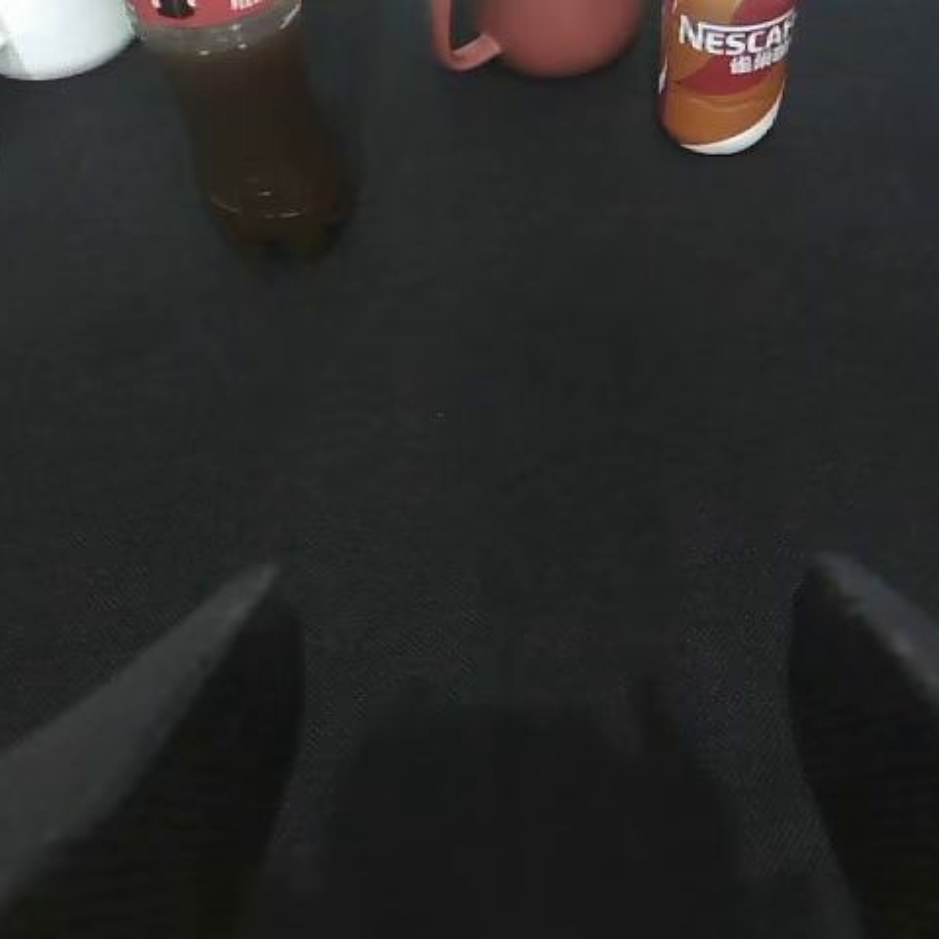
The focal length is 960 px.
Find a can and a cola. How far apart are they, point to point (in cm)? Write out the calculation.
Can: pixel (728, 77), depth: about 35.4 cm
Cola: pixel (253, 135), depth: about 31.3 cm
Gap across the image: about 16.5 cm
Depth gap = 35.4 - 31.3 = 4.1 cm
Distance = sqrt(gap across the image^2 + depth gap^2) = sqrt(16.5^2 + 4.1^2) = 17.0 cm
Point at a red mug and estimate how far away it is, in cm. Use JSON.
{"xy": [540, 34], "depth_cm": 39.7}
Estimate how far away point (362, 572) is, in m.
0.279
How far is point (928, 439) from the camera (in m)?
0.300
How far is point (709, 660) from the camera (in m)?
0.261
